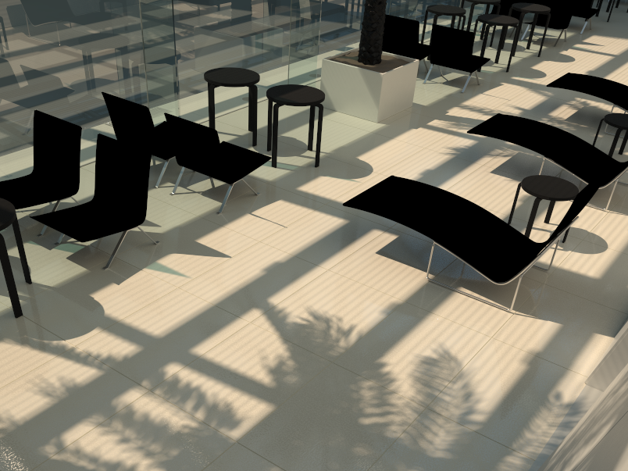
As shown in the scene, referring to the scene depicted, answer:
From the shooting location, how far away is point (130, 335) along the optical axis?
209 inches

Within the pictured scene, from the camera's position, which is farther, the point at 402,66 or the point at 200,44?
the point at 402,66

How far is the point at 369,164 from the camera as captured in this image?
8754 mm

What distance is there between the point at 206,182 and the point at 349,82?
10.2 ft

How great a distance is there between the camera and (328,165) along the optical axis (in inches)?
340

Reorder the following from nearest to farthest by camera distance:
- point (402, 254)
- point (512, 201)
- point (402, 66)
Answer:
point (402, 254) < point (512, 201) < point (402, 66)

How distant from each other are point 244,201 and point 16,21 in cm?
275

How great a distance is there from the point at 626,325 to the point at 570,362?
0.49 meters

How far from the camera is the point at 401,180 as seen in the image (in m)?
7.21

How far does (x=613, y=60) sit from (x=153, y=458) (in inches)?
499

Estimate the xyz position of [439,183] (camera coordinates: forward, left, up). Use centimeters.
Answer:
(838, -147, 59)

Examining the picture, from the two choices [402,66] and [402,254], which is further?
[402,66]

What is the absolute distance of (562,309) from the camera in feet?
19.9

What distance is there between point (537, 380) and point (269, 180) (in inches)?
161

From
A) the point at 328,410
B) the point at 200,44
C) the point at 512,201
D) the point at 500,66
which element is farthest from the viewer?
the point at 500,66

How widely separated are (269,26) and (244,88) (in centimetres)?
89

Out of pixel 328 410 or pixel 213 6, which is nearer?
pixel 328 410

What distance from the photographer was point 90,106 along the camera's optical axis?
8.06 m

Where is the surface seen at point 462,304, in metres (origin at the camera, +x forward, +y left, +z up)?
(6.05, -1.30, -0.60)

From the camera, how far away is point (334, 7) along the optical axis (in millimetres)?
11456

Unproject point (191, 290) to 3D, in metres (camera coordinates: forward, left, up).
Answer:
(5.97, 1.07, -0.47)

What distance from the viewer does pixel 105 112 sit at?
8259 mm

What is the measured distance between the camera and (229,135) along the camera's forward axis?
9327mm
